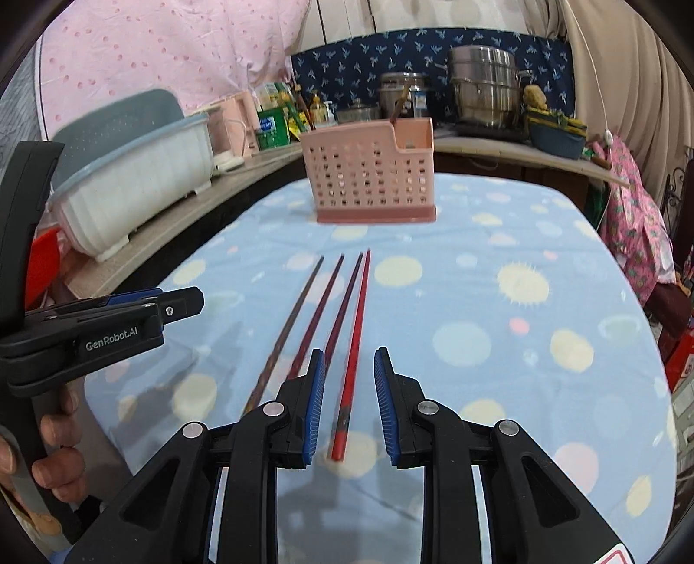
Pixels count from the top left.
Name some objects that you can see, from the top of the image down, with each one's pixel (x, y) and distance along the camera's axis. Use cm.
1. metal cooking pot: [418, 103]; 83.7 cm
2. yellow bottle: [318, 109]; 106.0 cm
3. metal cooking pot: [358, 111]; 88.9 cm
4. green package: [273, 132]; 82.9 cm
5. pink plastic basket: [378, 171]; 33.9 cm
6. red chopstick: [330, 347]; 22.2 cm
7. red chopstick: [293, 373]; 20.7 cm
8. brown chopstick: [254, 399]; 19.1 cm
9. red chopstick: [339, 446]; 15.4 cm

